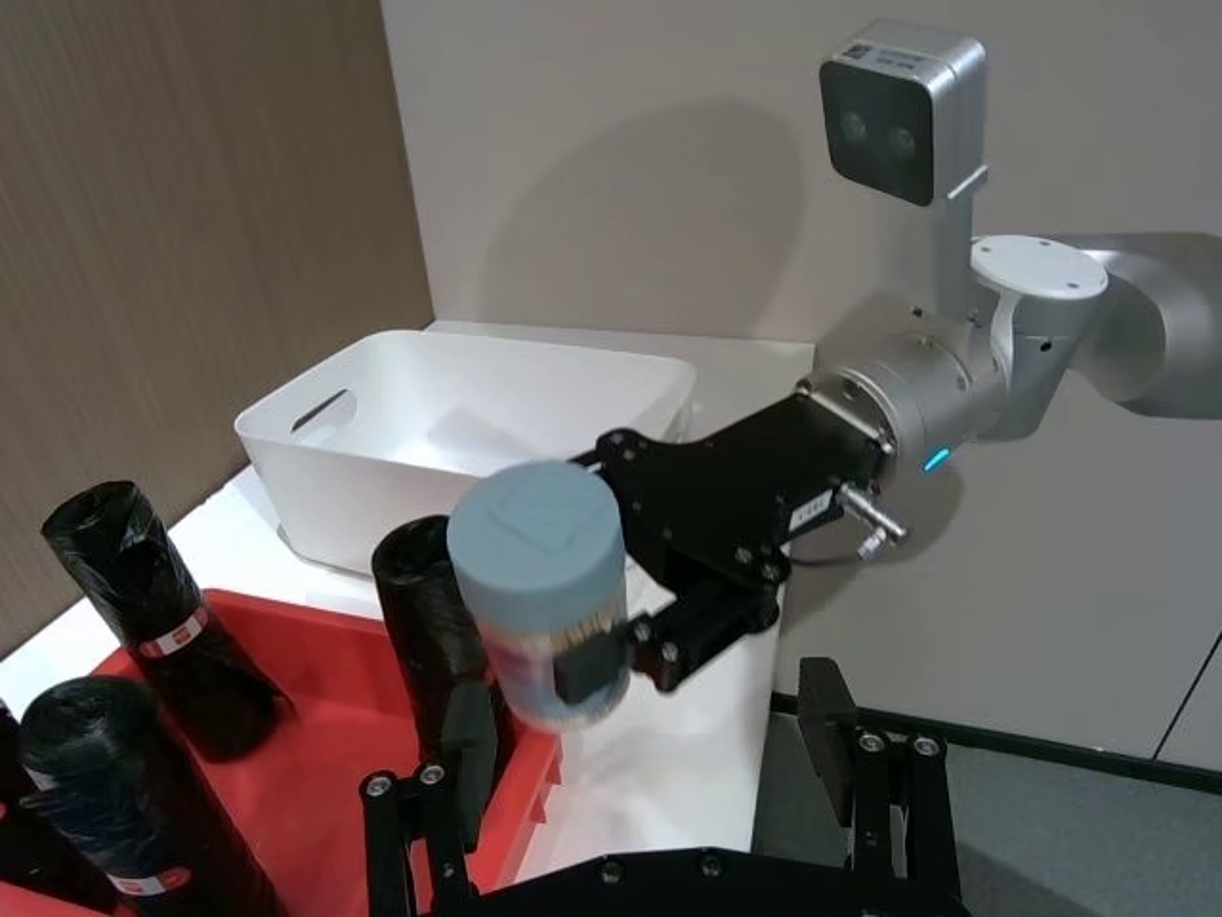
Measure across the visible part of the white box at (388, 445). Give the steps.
True size ≈ 27.6 cm
Opposite edges: (271, 496), (605, 351)
Size in the image = √((605 - 271)² + (496 - 351)²) = 364 px
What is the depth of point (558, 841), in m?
0.379
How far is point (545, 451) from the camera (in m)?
0.677
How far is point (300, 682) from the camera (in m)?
0.443
